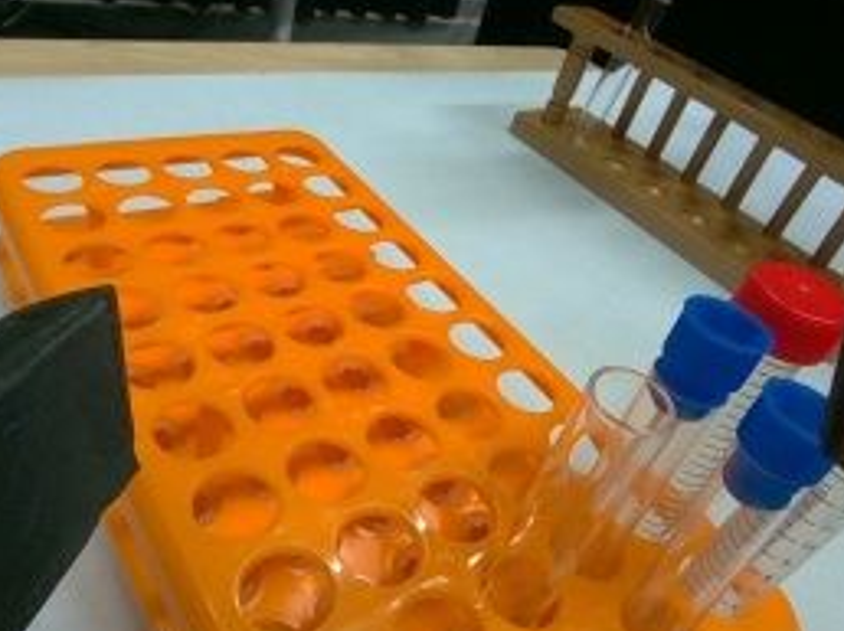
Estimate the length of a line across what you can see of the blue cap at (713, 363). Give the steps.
Real span ≈ 1.5 cm
Edges: (672, 327), (738, 385)
Span in pixels = √((738 - 672)² + (385 - 327)²) = 88 px
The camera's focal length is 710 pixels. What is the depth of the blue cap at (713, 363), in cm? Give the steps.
Distance = focal length · real span / span in pixels = 710 · 1.5 / 88 = 12.1 cm
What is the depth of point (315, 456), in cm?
17.2
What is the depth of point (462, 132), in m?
0.458
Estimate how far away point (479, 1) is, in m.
2.797
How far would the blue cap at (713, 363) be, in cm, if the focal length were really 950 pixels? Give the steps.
Distance = focal length · real span / span in pixels = 950 · 1.5 / 88 = 16.2 cm
